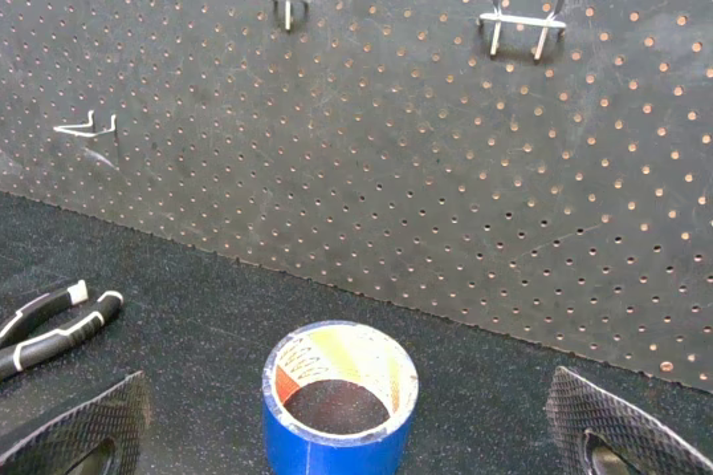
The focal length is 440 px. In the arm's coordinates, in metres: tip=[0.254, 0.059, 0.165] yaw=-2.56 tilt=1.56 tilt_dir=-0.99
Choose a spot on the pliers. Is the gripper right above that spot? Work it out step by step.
Pliers: at (31, 341)
Where the gripper would land: below the picture
Gap right in the picture ≈ -0.203 m
Gap up in the picture ≈ 0.146 m
Picture right, in the arm's axes = (cos(yaw), sin(yaw)) = (cos(-2.56), sin(-2.56)) = (-0.836, -0.549)
Picture up, in the arm's axes = (-sin(yaw), cos(yaw)) = (0.549, -0.836)
Move = gap right × picture right + gap up × picture up = -0.203 × (-0.836, -0.549) + 0.146 × (0.549, -0.836) = (0.250, -0.011) m
Target = tip + move = (0.254, 0.059) + (0.250, -0.011) = (0.504, 0.048) m
Distance to move = √(0.250² + (-0.011)²) = 0.250 m
Lined up (within 0.02 m)? 0.250 ≥ 0.02, so no
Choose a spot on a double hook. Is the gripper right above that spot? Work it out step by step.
Double hook: at (516, 20)
Where the gripper would land: below the picture
Gap right in the picture ≈ 0.098 m
Gap up in the picture ≈ 0.248 m
Picture right, in the arm's axes = (cos(yaw), sin(yaw)) = (cos(-2.56), sin(-2.56)) = (-0.836, -0.549)
Picture up, in the arm's axes = (-sin(yaw), cos(yaw)) = (0.549, -0.836)
Move = gap right × picture right + gap up × picture up = 0.098 × (-0.836, -0.549) + 0.248 × (0.549, -0.836) = (0.054, -0.261) m
Target = tip + move = (0.254, 0.059) + (0.054, -0.261) = (0.308, -0.202) m
Distance to move = √(0.054² + (-0.261)²) = 0.267 m
Lined up (within 0.02 m)? 0.267 ≥ 0.02, so no
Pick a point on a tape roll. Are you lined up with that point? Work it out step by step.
Tape roll: at (341, 396)
Where the gripper would land: below the picture
Gap right in the picture ≈ 0.009 m
Gap up in the picture ≈ 0.138 m
Picture right, in the arm's axes = (cos(yaw), sin(yaw)) = (cos(-2.56), sin(-2.56)) = (-0.836, -0.549)
Picture up, in the arm's axes = (-sin(yaw), cos(yaw)) = (0.549, -0.836)
Move = gap right × picture right + gap up × picture up = 0.009 × (-0.836, -0.549) + 0.138 × (0.549, -0.836) = (0.068, -0.120) m
Target = tip + move = (0.254, 0.059) + (0.068, -0.120) = (0.322, -0.061) m
Distance to move = √(0.068² + (-0.120)²) = 0.138 m
Lined up (within 0.02 m)? 0.138 ≥ 0.02, so no
